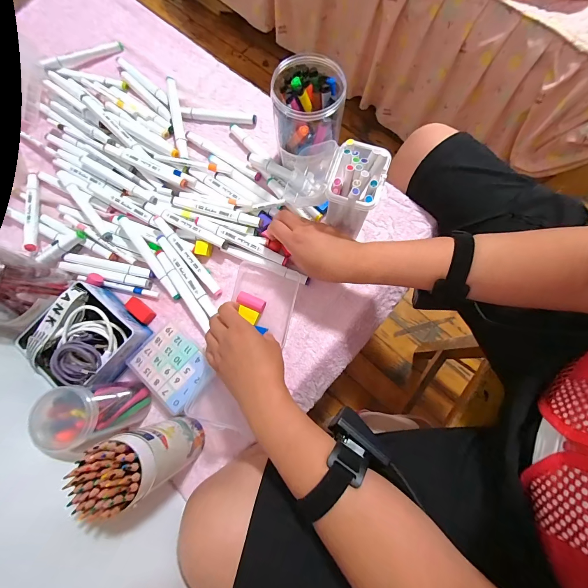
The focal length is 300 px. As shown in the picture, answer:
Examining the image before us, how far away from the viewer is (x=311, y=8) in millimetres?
875

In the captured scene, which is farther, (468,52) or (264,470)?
(468,52)

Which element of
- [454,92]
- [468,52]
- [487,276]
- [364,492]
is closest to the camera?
[364,492]

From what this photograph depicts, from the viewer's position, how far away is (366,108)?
3.338 ft

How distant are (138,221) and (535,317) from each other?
1.985 feet

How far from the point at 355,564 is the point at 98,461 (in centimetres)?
23.8

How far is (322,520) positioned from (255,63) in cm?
142.0

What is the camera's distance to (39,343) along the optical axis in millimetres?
390

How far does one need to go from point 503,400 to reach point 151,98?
0.740 meters

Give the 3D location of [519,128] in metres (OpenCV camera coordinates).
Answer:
(0.561, -0.412, 0.747)

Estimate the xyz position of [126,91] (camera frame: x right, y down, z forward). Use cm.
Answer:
(-30.7, -37.0, 55.1)

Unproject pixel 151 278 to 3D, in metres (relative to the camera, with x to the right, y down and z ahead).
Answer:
(-0.223, -0.024, 0.470)

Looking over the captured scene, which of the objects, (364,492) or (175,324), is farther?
(175,324)

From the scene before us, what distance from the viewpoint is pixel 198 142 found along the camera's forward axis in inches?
20.62

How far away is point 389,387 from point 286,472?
0.658m

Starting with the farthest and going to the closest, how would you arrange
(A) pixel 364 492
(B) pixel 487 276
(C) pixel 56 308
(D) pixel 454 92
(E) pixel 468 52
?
(D) pixel 454 92, (E) pixel 468 52, (C) pixel 56 308, (B) pixel 487 276, (A) pixel 364 492

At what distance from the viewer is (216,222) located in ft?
1.547

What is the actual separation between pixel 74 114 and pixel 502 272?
0.702 metres

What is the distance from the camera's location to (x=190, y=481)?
0.404 metres

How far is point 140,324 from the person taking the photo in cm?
44.8

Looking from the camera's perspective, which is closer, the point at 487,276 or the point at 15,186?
the point at 487,276

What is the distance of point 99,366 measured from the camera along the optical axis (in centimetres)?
39.8

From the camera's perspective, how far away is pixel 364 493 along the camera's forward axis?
0.273 meters
